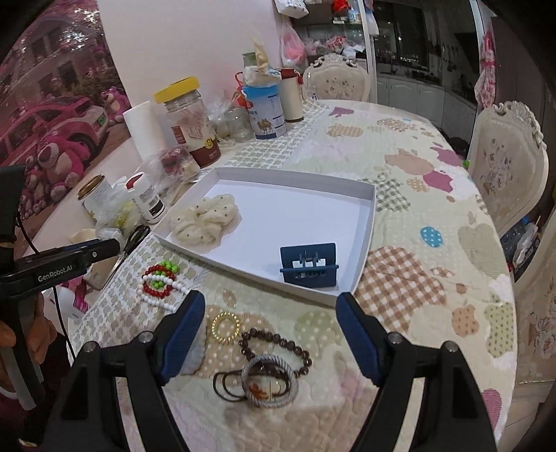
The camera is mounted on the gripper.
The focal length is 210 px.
i need the depth for the quilted table at <434, 195>
Use centimetres.
30.9 cm
The spot at <264, 385> from the quilted table at <434, 195>, distance? Use centimetres.
41.8 cm
Is the spot at <264, 385> further back in the scene than the spot at <251, 150>?
no
